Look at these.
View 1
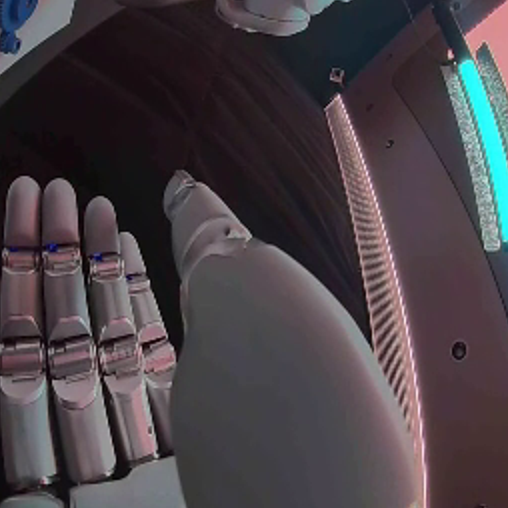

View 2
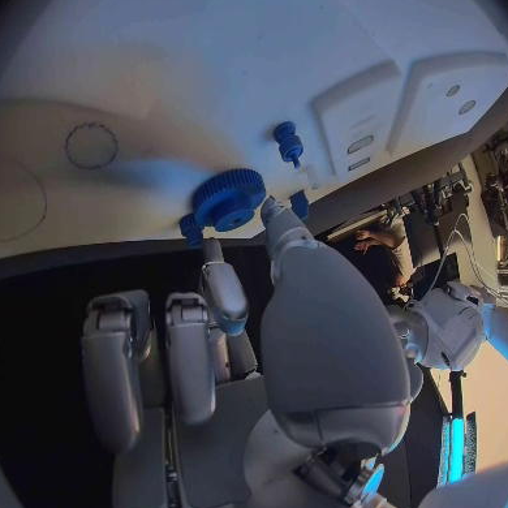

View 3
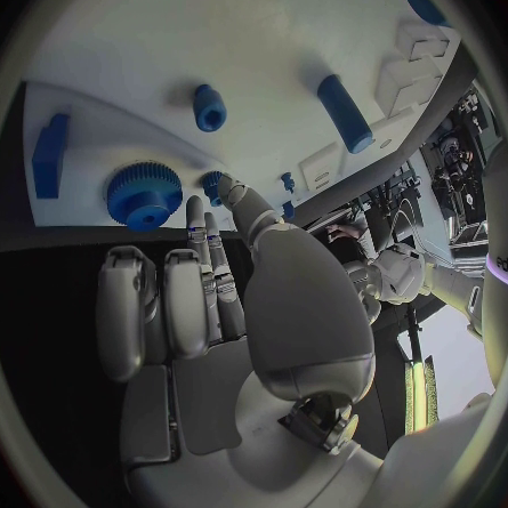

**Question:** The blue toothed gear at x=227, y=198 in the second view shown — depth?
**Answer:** roughly 12 cm

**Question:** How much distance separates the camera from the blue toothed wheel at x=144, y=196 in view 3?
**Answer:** roughly 9 cm

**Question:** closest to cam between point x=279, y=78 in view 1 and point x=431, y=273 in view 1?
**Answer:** point x=431, y=273 in view 1

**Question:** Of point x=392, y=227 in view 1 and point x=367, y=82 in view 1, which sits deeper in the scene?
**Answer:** point x=367, y=82 in view 1

